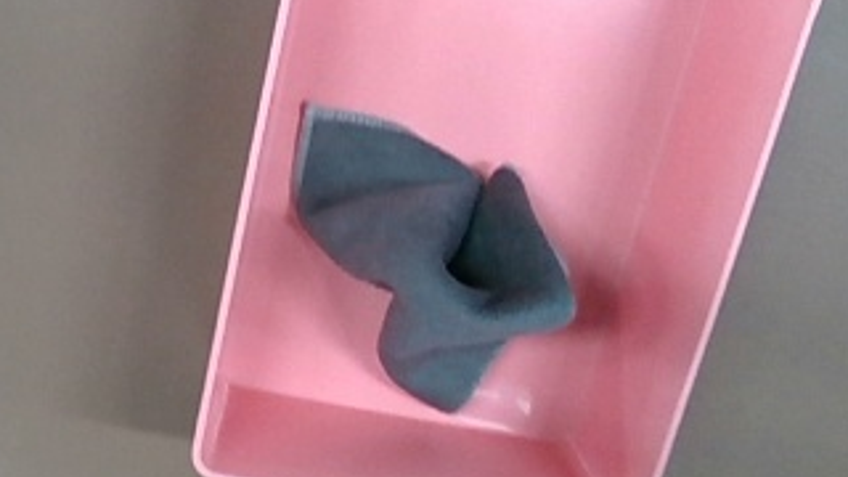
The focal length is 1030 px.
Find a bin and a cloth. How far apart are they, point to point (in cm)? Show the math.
Bin: at (732, 133), depth: about 51.6 cm
Cloth: at (433, 268), depth: about 51.2 cm
Gap in the image plane: about 16.7 cm
Depth gap = 51.6 - 51.2 = 0.4 cm
Total distance = sqrt(gap in the image plane^2 + depth gap^2) = sqrt(16.7^2 + 0.4^2) = 16.7 cm
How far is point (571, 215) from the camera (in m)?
0.597
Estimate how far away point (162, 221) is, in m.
0.593
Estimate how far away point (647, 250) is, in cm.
58.4
